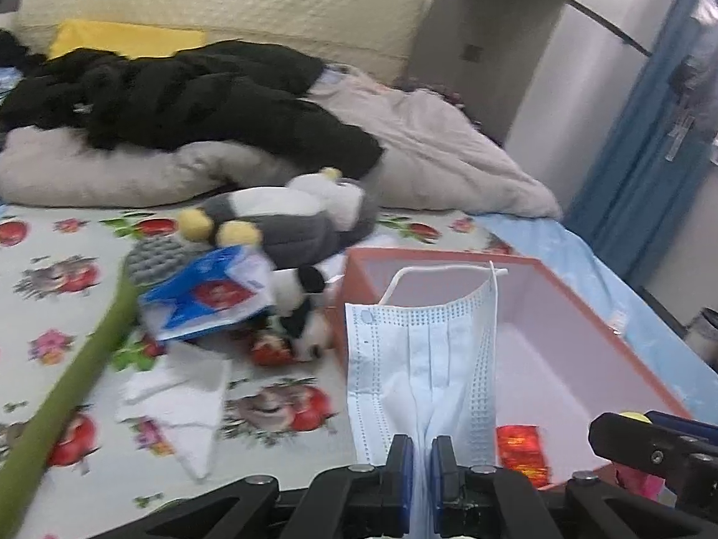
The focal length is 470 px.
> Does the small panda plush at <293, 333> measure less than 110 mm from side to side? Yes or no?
yes
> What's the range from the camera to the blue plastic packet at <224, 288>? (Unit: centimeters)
46.8 cm
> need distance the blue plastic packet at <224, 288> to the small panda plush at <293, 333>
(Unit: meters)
0.092 m
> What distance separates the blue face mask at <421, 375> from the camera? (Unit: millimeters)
160 mm
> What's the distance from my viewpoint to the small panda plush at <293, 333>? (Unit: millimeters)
506 mm
